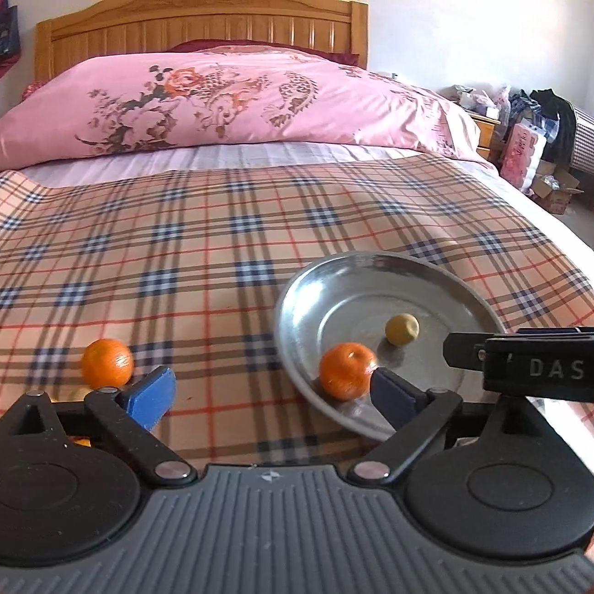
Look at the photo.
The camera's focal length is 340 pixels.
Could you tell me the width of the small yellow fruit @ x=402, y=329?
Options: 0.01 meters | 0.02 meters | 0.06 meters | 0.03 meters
0.03 meters

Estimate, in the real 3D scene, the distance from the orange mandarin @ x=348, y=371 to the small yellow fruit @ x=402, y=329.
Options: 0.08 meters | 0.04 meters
0.08 meters

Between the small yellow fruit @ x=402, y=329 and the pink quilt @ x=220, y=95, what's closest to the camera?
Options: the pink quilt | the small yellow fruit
the small yellow fruit

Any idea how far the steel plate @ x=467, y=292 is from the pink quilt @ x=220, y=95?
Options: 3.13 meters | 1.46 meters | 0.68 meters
0.68 meters

